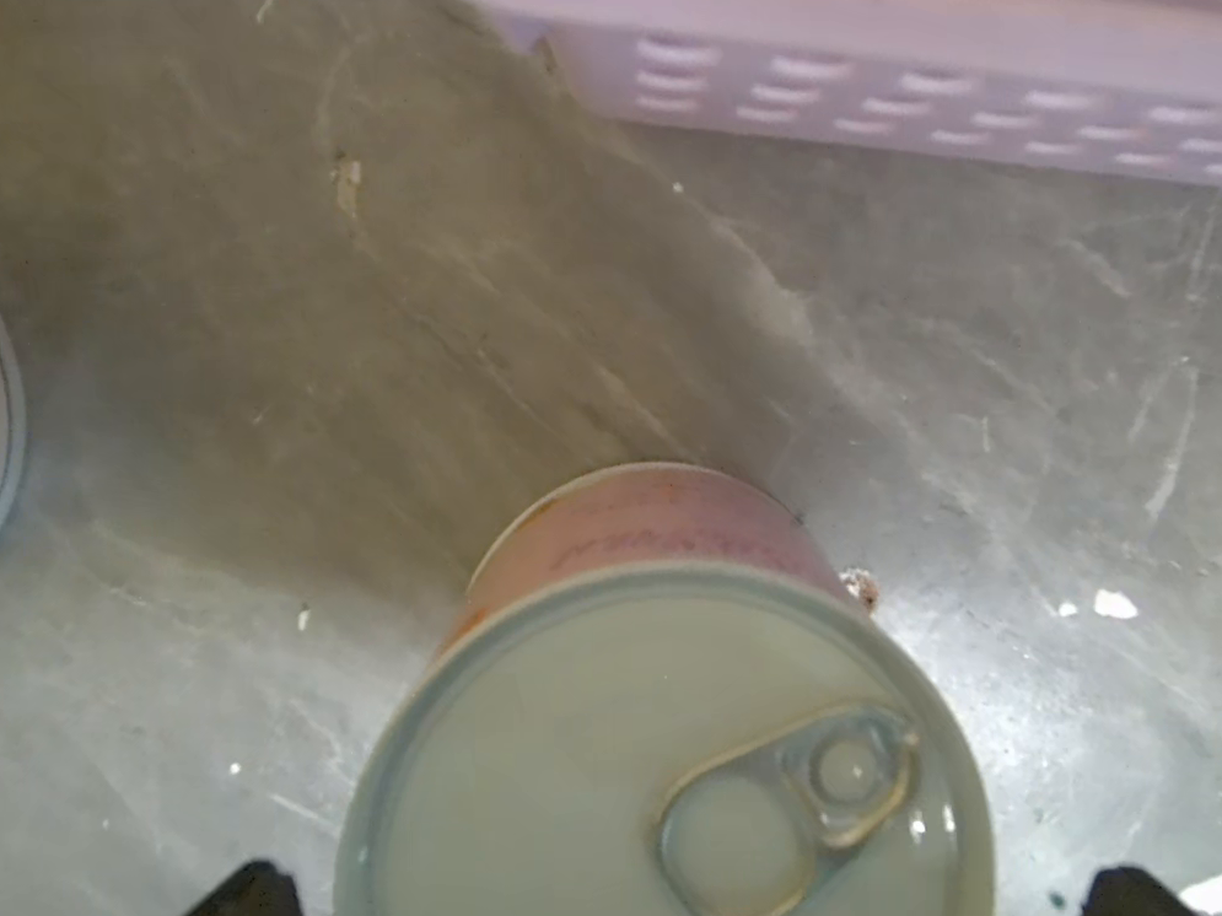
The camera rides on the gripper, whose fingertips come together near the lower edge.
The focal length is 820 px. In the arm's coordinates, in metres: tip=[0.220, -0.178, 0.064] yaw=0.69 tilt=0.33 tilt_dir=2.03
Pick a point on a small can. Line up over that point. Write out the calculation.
Small can: at (667, 853)
Spot straight below the gripper: (675, 897)
Gap right in the image ≈ -0.001 m
Gap up in the image ≈ 0.006 m
Image right, in the arm's axes = (cos(yaw), sin(yaw)) = (cos(0.69), sin(0.69)) = (0.771, 0.637)
Image up, in the arm's axes = (-sin(yaw), cos(yaw)) = (-0.637, 0.771)
Move = gap right × image right + gap up × image up = -0.001 × (0.771, 0.637) + 0.006 × (-0.637, 0.771) = (-0.005, 0.004) m
Goal = tip + move = (0.220, -0.178) + (-0.005, 0.004) = (0.215, -0.174) m
Distance to move = √((-0.005)² + 0.004²) = 0.006 m
Lined up already (within 0.02 m)? 0.006 < 0.02, so yes
